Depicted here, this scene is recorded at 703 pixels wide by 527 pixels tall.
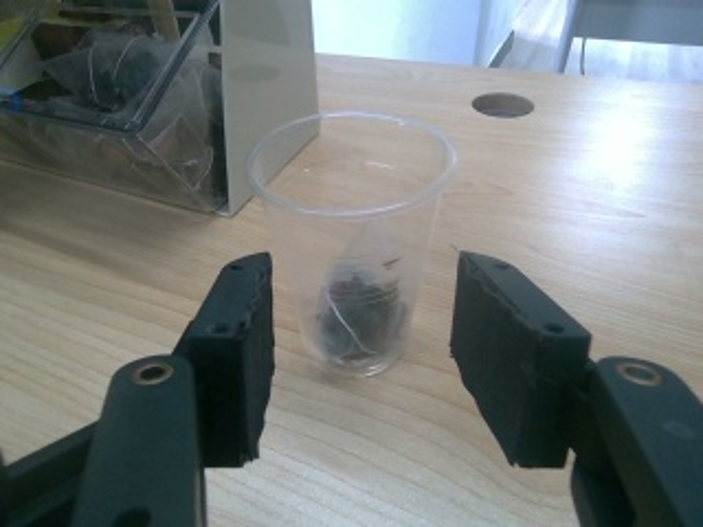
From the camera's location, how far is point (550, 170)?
0.326m

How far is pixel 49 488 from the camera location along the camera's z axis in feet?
0.191

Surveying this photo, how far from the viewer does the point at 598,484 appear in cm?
6.8

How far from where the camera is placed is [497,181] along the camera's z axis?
318 mm

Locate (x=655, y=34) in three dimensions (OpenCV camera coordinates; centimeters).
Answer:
(95.7, -72.5, 155.3)

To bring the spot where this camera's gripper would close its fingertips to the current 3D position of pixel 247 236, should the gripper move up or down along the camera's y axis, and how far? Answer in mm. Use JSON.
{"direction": "up", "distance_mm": 23}

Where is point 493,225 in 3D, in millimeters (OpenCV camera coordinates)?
(82, -22, 283)

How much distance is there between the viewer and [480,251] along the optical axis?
266mm

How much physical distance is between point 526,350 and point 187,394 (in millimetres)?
51

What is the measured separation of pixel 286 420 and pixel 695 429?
0.155m

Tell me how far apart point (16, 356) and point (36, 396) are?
3.0cm

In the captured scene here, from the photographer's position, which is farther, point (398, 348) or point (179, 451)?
point (398, 348)

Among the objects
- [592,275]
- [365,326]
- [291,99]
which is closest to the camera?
[365,326]

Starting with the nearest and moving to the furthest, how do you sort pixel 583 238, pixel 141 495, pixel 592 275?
pixel 141 495
pixel 592 275
pixel 583 238

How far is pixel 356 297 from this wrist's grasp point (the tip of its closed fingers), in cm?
5.9

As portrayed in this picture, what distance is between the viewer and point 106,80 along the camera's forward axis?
0.291 meters

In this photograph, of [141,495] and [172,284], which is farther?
[172,284]

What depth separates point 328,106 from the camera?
0.417 metres

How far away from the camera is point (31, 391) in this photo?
0.202 metres

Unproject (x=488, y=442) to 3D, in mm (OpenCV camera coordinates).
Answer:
(52, 68, 184)

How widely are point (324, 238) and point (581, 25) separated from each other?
1.793 metres

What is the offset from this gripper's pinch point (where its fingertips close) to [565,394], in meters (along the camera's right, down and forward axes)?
(0.031, 0.014, -0.037)

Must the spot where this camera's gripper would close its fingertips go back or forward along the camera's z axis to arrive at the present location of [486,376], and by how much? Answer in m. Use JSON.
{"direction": "back", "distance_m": 0.024}

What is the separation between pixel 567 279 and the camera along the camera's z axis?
0.247 metres

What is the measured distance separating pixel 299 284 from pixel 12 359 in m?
0.151

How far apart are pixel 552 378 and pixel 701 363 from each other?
18.0 cm

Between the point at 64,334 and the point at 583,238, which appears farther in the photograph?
the point at 583,238
